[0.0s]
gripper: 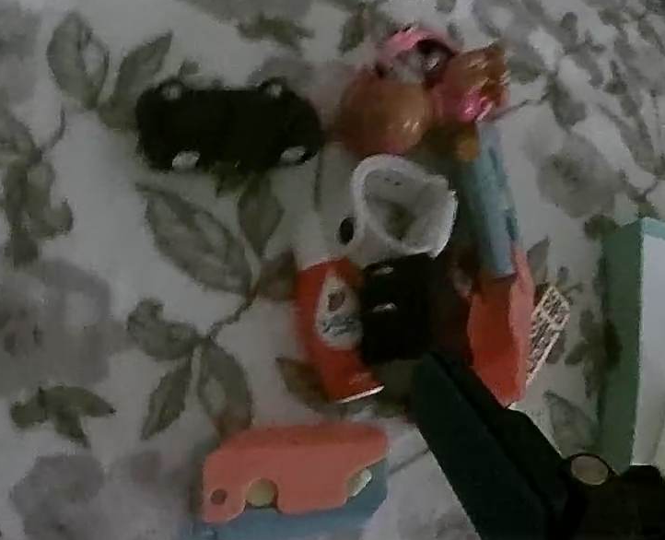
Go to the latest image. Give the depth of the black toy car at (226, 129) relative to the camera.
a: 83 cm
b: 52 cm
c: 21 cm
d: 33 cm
c
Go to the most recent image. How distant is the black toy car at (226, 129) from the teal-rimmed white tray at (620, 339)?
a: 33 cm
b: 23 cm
b
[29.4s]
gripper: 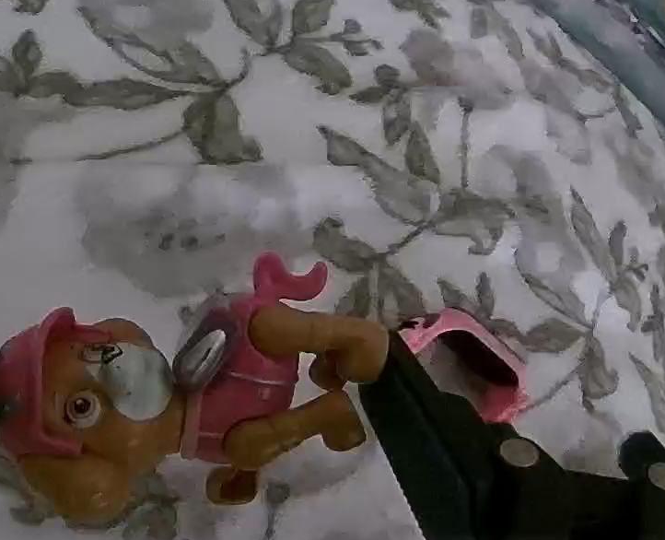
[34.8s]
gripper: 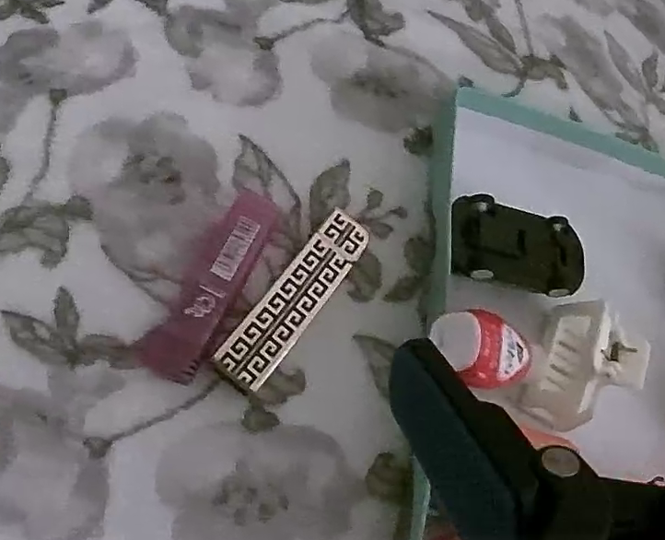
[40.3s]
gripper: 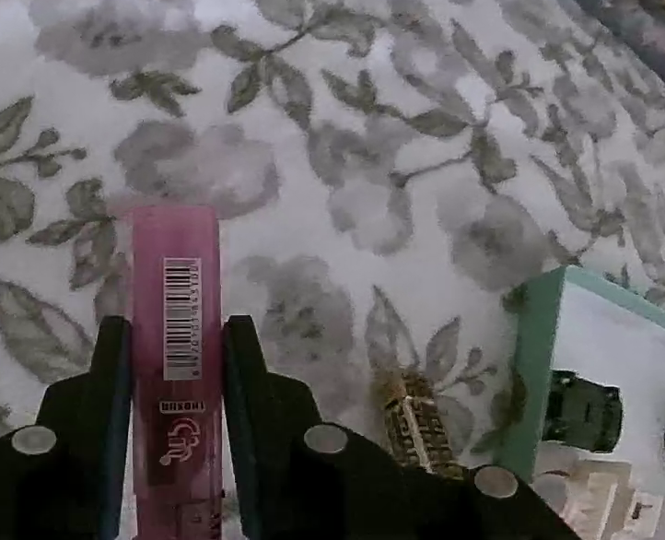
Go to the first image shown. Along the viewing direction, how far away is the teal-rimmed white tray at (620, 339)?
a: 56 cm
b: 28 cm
b
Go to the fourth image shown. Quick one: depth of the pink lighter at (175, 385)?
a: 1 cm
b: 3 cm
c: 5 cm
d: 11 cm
d
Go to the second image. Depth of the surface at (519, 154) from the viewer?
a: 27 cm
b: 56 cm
a
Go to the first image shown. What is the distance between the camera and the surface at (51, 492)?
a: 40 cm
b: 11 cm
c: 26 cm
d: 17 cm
d
